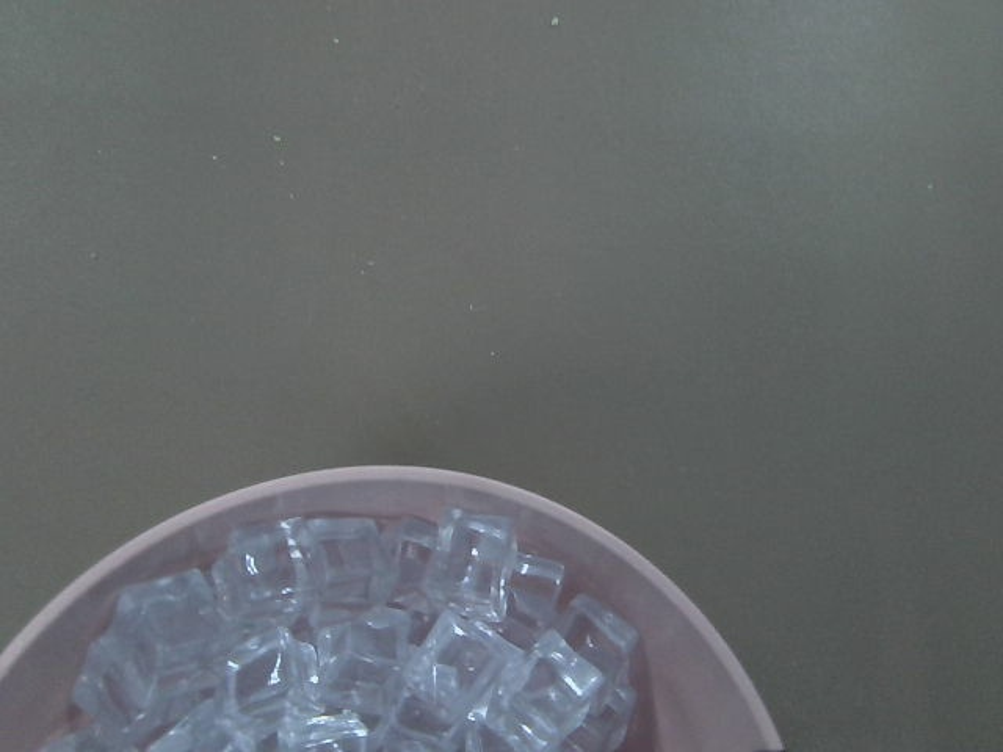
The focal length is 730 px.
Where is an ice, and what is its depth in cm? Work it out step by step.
Location: (472, 563)
Edge pixels: (460, 613), (482, 514)
Size in pixels = √((482 - 460)² + (613 - 514)²) = 101 px
Actual size ≈ 2.9 cm
Distance = focal length × actual size / size in pixels = 730 × 2.9 / 101 = 21.0 cm
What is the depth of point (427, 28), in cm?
30.7
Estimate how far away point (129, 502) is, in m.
0.261
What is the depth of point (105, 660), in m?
0.182
